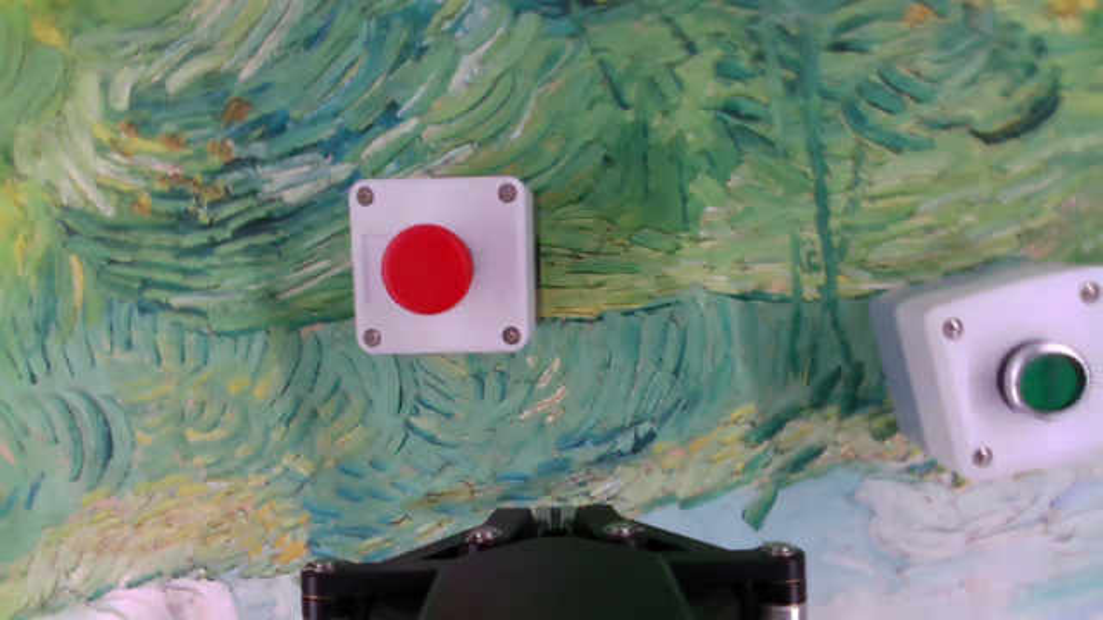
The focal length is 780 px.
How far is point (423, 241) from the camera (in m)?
0.295
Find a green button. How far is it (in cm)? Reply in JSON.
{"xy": [1055, 376], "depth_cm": 29.0}
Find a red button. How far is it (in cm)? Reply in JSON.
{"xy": [426, 255], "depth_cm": 29.5}
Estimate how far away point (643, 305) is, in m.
0.383
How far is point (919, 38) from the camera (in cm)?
35.8
